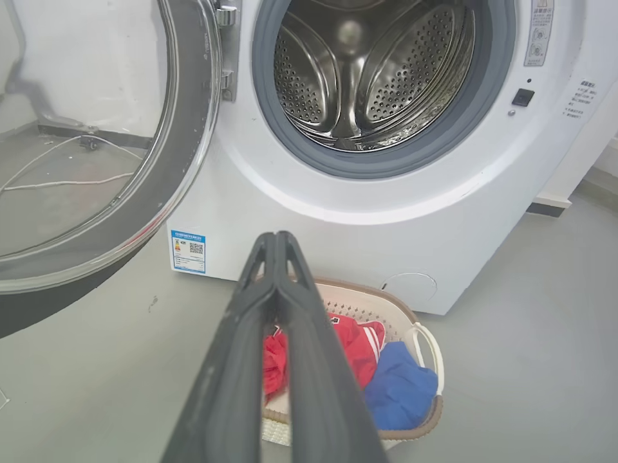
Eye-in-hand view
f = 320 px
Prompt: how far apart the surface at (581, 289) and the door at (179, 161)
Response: 114.8 cm.

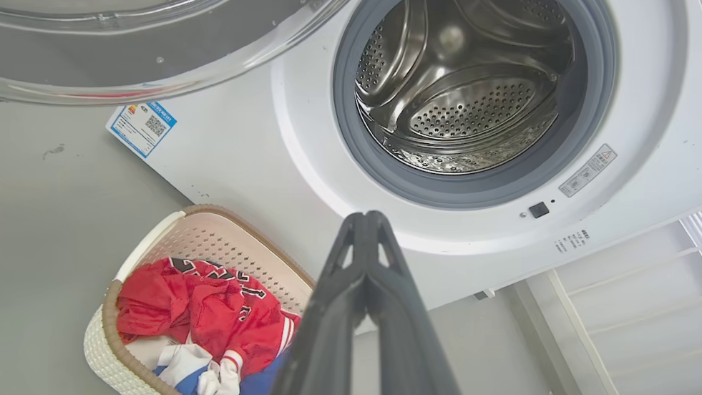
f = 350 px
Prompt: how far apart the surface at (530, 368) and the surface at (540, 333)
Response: 26.0 cm.

